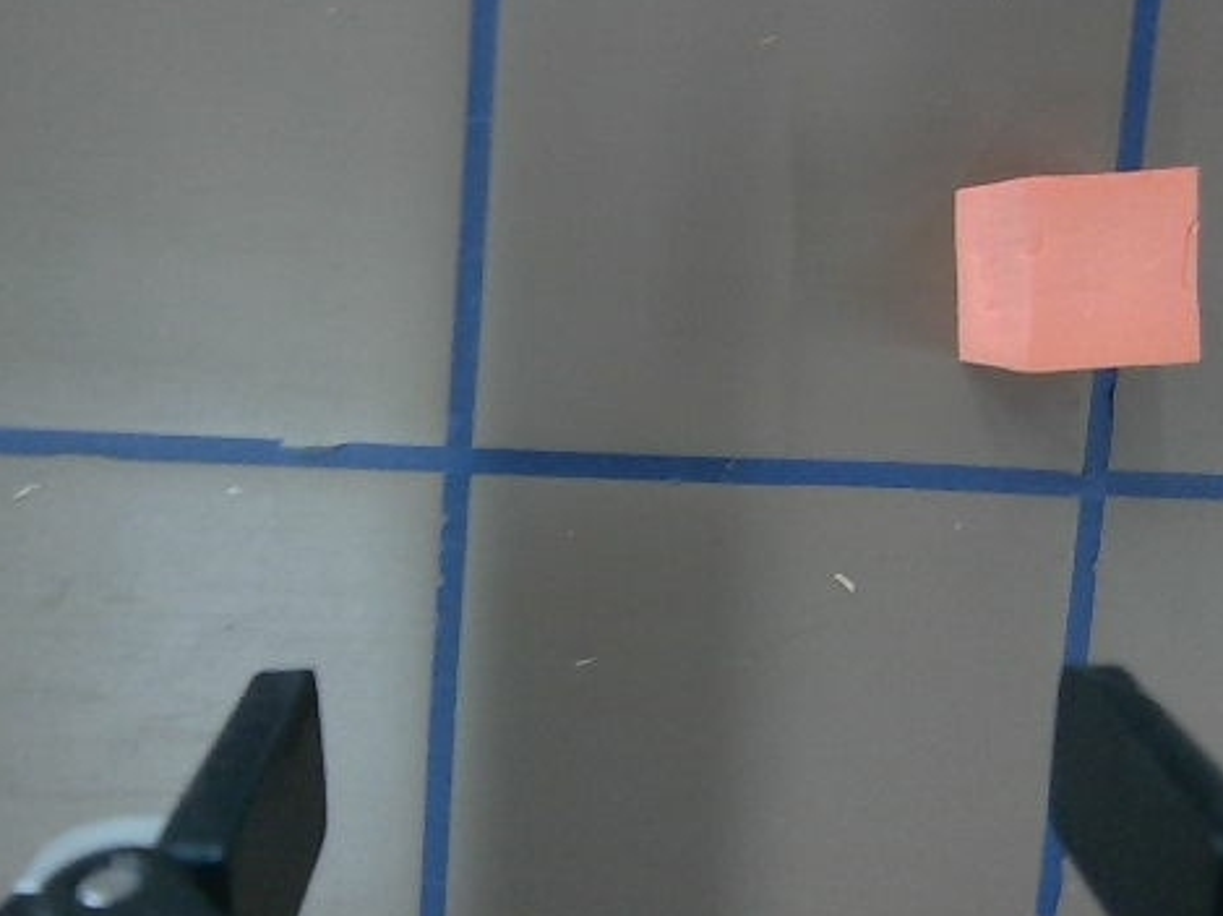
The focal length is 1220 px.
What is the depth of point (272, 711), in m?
0.132
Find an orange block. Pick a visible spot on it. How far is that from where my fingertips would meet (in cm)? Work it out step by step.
Where the fingertips would meet: at (685, 696), depth ≈ 15.9 cm
Orange block: at (1078, 262), depth ≈ 39.0 cm
Ahead = object depth - fingertip depth = 39.0 - 15.9 = 23.1 cm
Right of the fingertips ≈ 14.2 cm
Down from the fingertips ≈ -8.3 cm
Total distance = √(ahead² + right² + down²) = √(23.1² + 14.2² + (-8.3)²) = 28.4 cm
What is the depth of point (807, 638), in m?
0.460
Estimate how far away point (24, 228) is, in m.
0.419
